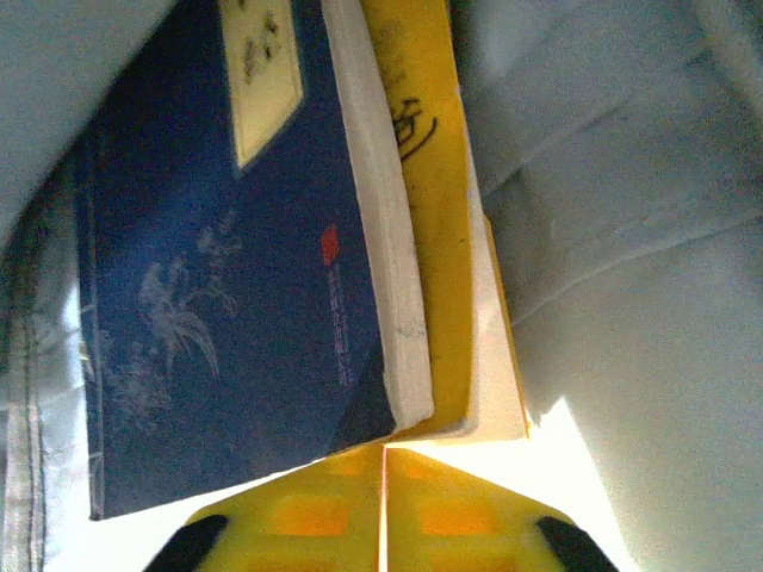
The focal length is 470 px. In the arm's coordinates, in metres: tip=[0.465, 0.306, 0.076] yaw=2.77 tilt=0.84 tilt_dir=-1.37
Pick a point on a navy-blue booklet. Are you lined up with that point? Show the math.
Navy-blue booklet: at (234, 360)
Going straight down, the gripper lands at: (477, 451)
Offset right in the image: about -0.049 m
Offset up in the image: about 0.024 m
Image right, in the arm's axes = (cos(yaw), sin(yaw)) = (cos(2.77), sin(2.77)) = (-0.932, 0.363)
Image up, in the arm's axes = (-sin(yaw), cos(yaw)) = (-0.363, -0.932)
Move = offset right * image right + offset up * image up = -0.049 * (-0.932, 0.363) + 0.024 * (-0.363, -0.932) = (0.037, -0.040) m
New position = tip + move = (0.465, 0.306) + (0.037, -0.040) = (0.502, 0.266) m
Length of the move = sqrt(0.037^2 + (-0.040)^2) = 0.054 m
Lined up (within 0.02 m)? 0.054 >= 0.02, so no
